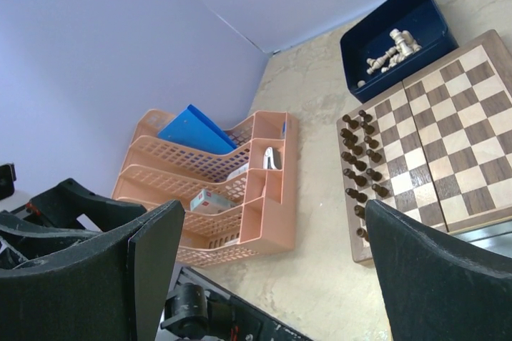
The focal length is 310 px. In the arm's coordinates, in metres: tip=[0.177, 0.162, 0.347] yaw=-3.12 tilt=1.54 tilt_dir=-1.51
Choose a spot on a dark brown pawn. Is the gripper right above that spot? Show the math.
Dark brown pawn: at (347, 119)
Going straight down, the gripper lands at: (489, 309)
Offset right in the image ≈ -0.102 m
Offset up in the image ≈ 0.331 m
Image right, in the arm's axes = (cos(yaw), sin(yaw)) = (cos(-3.12), sin(-3.12)) = (-1.000, -0.022)
Image up, in the arm's axes = (-sin(yaw), cos(yaw)) = (0.022, -1.000)
Move = offset right × image right + offset up × image up = -0.102 × (-1.000, -0.022) + 0.331 × (0.022, -1.000) = (0.109, -0.329) m
Target = tip + move = (0.177, 0.162) + (0.109, -0.329) = (0.286, -0.167) m
Distance to move = √(0.109² + (-0.329)²) = 0.347 m
Lined up (within 0.02 m)? 0.347 ≥ 0.02, so no
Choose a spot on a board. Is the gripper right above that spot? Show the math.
Board: at (497, 151)
Going straight down, the gripper lands at: (489, 309)
Offset right in the image ≈ 0.074 m
Offset up in the image ≈ 0.171 m
Image right, in the arm's axes = (cos(yaw), sin(yaw)) = (cos(-3.12), sin(-3.12)) = (-1.000, -0.022)
Image up, in the arm's axes = (-sin(yaw), cos(yaw)) = (0.022, -1.000)
Move = offset right × image right + offset up × image up = 0.074 × (-1.000, -0.022) + 0.171 × (0.022, -1.000) = (-0.070, -0.173) m
Target = tip + move = (0.177, 0.162) + (-0.070, -0.173) = (0.107, -0.011) m
Distance to move = √((-0.070)² + (-0.173)²) = 0.187 m
Lined up (within 0.02 m)? 0.187 ≥ 0.02, so no
